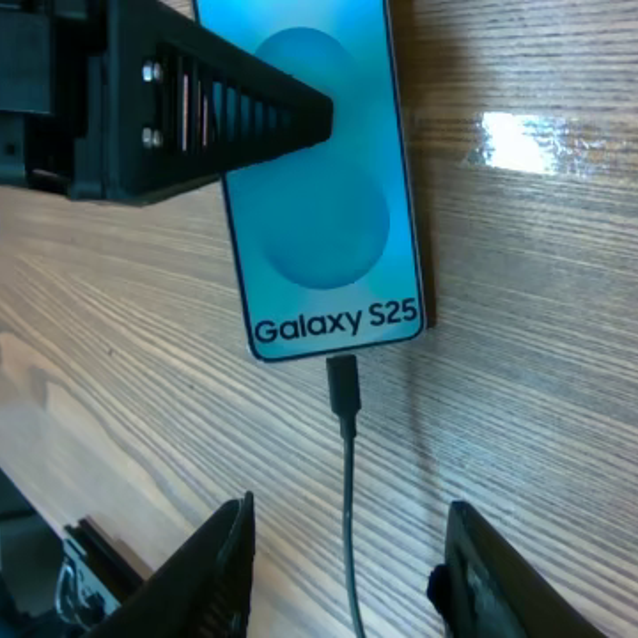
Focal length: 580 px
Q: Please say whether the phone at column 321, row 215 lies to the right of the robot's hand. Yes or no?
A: No
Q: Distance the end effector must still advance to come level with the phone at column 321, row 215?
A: 14.1 cm ahead.
